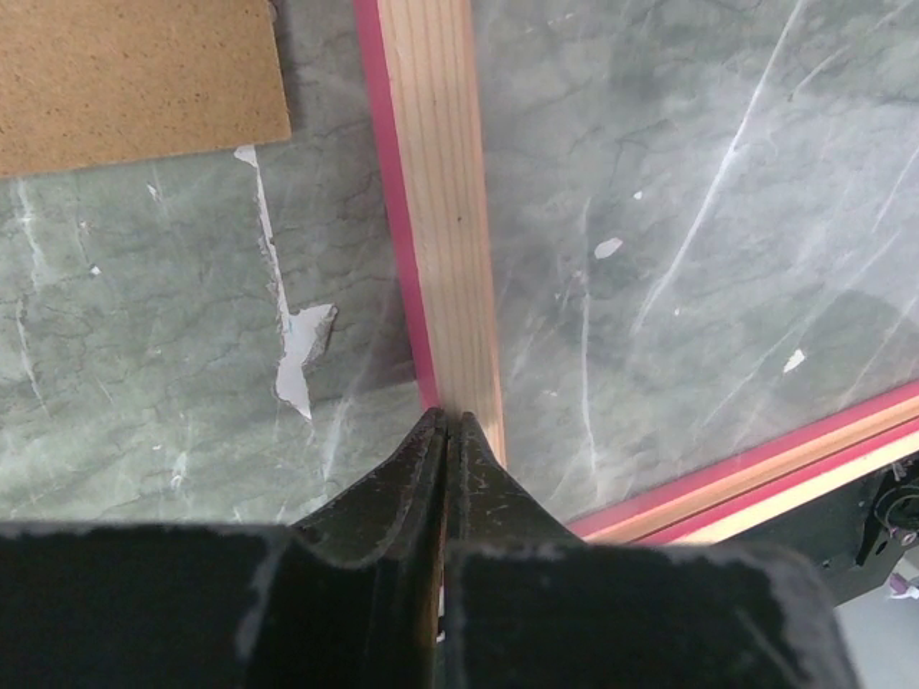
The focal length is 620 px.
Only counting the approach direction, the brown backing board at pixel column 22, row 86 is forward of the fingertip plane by 1.2 cm.
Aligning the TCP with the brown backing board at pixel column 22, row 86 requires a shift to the left.
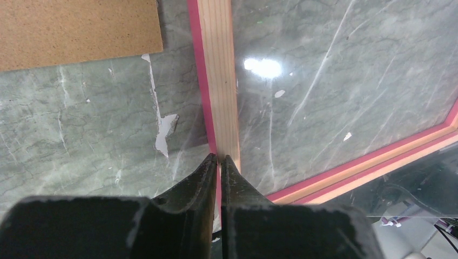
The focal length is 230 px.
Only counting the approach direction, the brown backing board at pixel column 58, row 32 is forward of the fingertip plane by 1.1 cm.
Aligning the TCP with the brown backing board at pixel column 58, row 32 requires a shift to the left.
